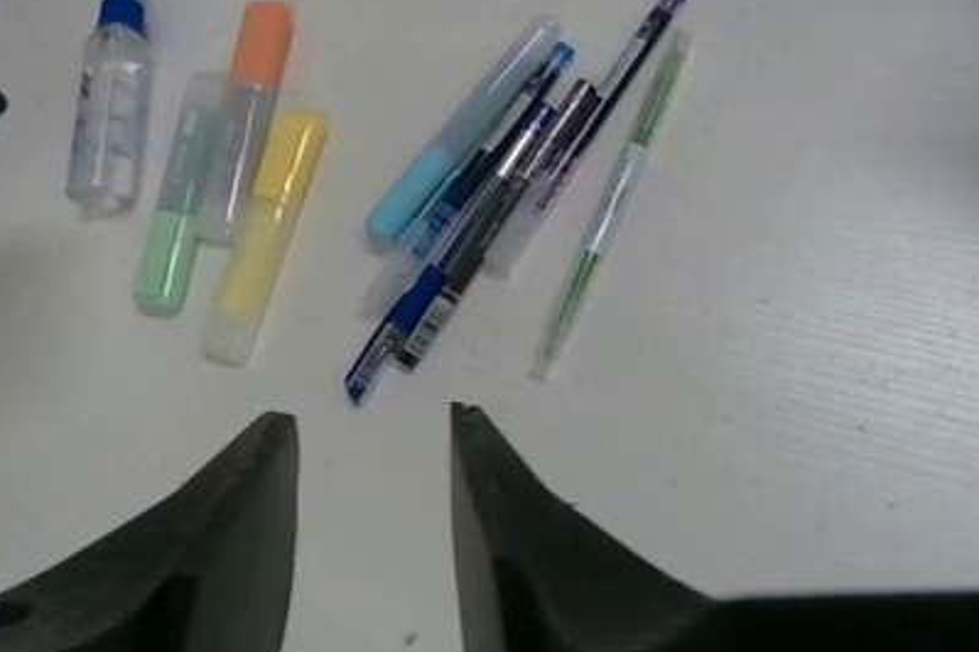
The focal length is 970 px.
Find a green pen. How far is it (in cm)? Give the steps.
Pixel: (629, 167)
Opposite edges: (540, 377), (686, 32)
Size in the image = √((686 - 540)² + (377 - 32)²) = 375 px
Actual size ≈ 15.5 cm
Distance = focal length · actual size / size in the image = 970 · 15.5 / 375 = 40.1 cm
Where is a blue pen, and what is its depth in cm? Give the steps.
Pixel: (410, 258)
Opposite edges: (367, 315), (567, 45)
Size in the image = √((567 - 367)² + (315 - 45)²) = 336 px
Actual size ≈ 14.3 cm
Distance = focal length · actual size / size in the image = 970 · 14.3 / 336 = 41.3 cm
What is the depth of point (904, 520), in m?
0.330
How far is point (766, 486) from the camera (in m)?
0.347
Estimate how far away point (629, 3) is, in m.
0.415
